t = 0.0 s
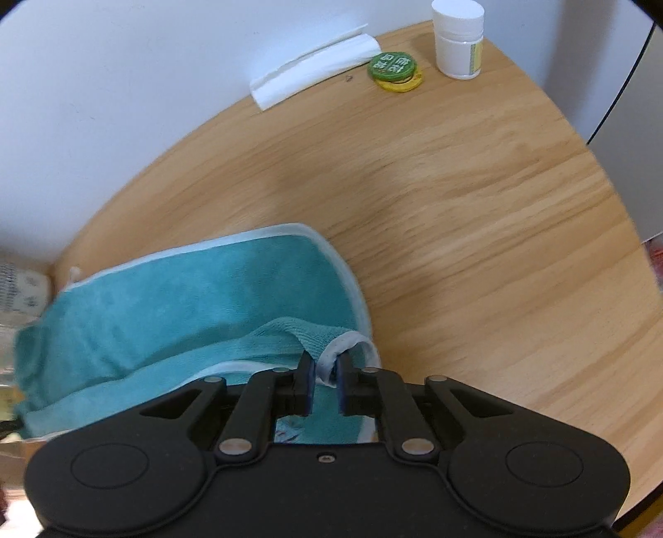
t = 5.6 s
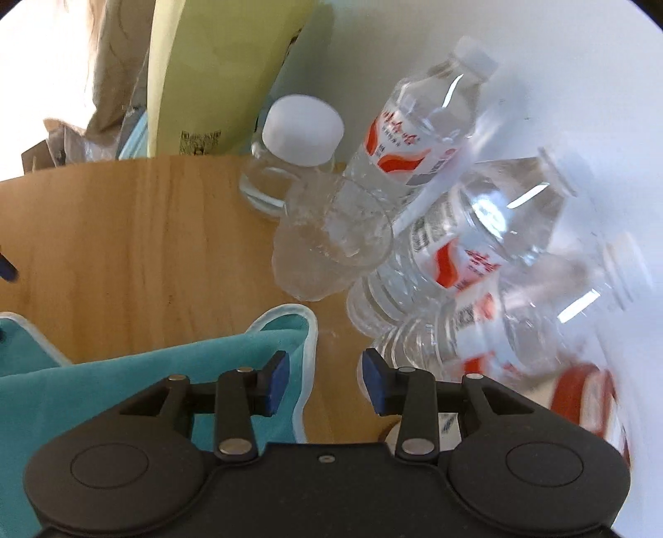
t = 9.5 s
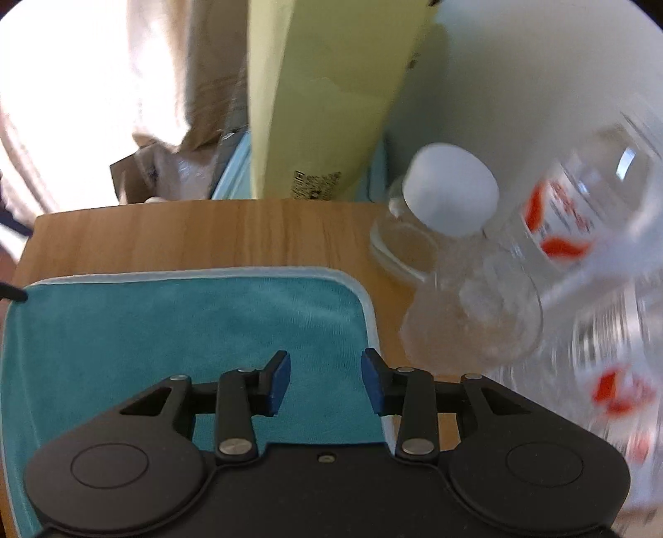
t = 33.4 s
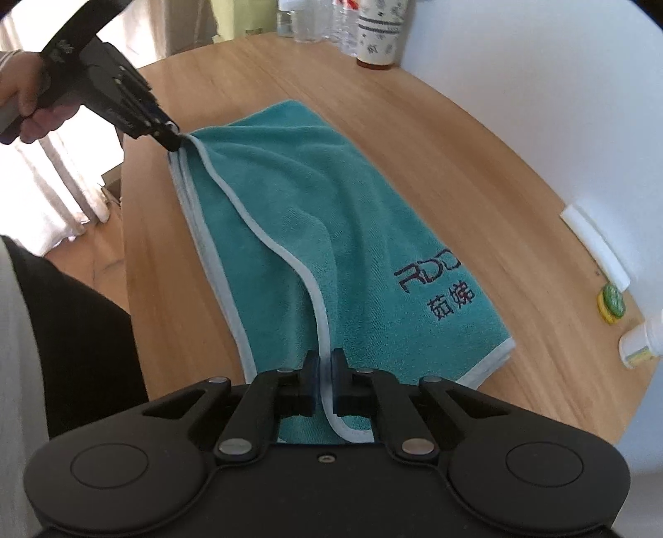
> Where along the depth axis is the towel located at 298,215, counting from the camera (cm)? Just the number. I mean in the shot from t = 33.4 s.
23.6
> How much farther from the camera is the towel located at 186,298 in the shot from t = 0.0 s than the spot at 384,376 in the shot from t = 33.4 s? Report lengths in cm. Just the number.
13.4
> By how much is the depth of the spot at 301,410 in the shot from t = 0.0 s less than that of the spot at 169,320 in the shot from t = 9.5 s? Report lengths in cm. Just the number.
9.6
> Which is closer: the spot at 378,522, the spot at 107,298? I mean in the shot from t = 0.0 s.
spot at 378,522
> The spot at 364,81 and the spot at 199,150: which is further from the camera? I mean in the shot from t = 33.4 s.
spot at 364,81
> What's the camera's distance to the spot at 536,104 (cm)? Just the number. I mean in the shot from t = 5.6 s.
13.1
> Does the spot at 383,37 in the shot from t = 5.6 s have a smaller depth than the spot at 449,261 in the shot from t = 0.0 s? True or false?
false
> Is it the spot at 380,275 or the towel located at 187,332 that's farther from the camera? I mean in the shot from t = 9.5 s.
spot at 380,275
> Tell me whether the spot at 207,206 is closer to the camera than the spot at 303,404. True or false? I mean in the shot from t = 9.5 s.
false
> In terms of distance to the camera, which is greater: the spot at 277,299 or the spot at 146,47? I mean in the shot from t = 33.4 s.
spot at 146,47
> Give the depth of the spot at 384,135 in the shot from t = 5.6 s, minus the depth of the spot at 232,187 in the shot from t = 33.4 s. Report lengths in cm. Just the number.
-5.9
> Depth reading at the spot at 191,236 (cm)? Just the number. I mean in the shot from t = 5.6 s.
25.0
